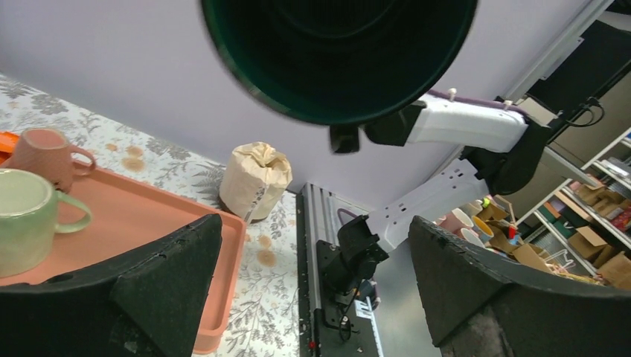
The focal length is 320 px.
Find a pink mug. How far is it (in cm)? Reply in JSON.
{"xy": [47, 156], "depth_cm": 39.7}
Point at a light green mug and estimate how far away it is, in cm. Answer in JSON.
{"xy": [26, 219], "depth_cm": 32.1}
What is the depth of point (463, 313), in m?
0.092
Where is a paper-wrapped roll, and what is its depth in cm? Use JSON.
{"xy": [255, 179], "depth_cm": 57.2}
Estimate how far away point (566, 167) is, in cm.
89.6
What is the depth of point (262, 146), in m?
0.624
